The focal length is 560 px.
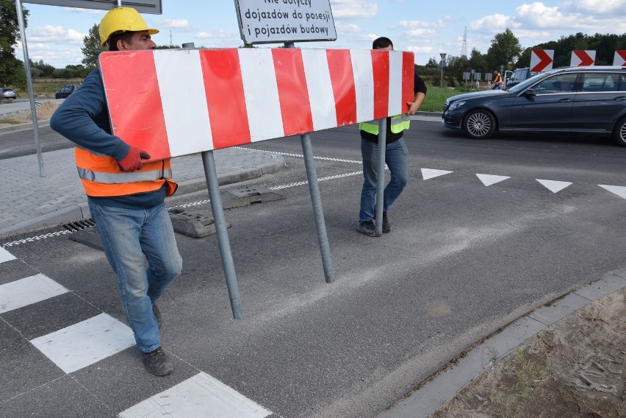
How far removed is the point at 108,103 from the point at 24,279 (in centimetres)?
283

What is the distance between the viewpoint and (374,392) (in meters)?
3.16

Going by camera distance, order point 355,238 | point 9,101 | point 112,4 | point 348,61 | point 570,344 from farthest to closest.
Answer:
point 9,101 > point 112,4 > point 355,238 > point 348,61 > point 570,344

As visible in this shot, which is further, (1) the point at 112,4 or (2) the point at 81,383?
(1) the point at 112,4

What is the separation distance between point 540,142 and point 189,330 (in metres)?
10.7

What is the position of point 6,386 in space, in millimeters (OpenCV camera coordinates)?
(-1785, 1032, 3266)

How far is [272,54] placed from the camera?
3.59 meters

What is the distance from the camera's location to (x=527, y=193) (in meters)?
7.77

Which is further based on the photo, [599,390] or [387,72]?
[387,72]

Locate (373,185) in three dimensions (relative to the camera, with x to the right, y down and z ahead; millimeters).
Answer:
(628, -240, 5812)

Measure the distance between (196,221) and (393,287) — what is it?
2586mm

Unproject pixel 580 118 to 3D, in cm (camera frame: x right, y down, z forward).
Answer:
(578, -194, 1211)

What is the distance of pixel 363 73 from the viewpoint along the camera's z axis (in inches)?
178

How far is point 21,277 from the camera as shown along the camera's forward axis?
4.95m

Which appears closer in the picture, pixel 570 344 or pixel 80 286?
pixel 570 344

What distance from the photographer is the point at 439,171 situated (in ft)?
30.6

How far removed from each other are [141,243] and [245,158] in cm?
738

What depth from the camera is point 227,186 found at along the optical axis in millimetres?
8711

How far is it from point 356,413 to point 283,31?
98.6 inches

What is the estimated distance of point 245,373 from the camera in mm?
3369

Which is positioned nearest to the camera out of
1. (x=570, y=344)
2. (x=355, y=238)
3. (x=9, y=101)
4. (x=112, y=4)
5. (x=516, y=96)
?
(x=570, y=344)

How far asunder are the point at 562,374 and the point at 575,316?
86cm

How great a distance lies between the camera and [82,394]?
3182 mm
